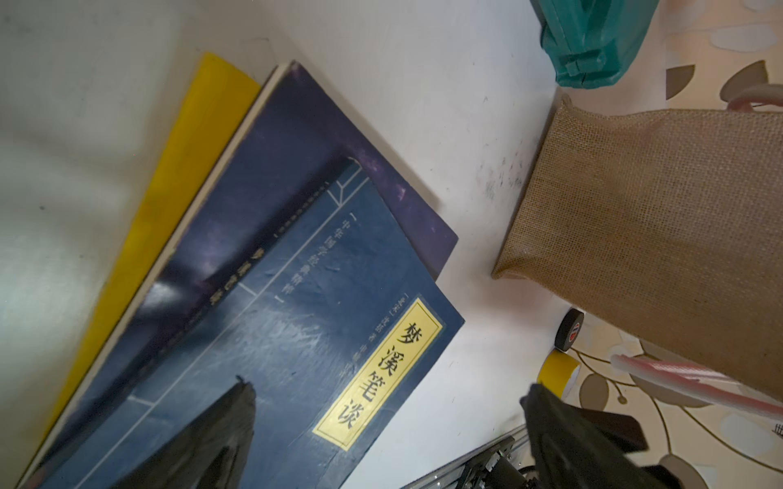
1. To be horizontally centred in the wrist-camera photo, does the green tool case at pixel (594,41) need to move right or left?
Left.
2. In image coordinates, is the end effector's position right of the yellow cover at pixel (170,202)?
Yes.
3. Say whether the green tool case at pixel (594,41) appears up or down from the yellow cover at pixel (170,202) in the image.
Up.
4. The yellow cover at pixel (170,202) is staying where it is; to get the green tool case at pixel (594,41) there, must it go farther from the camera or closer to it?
Closer.
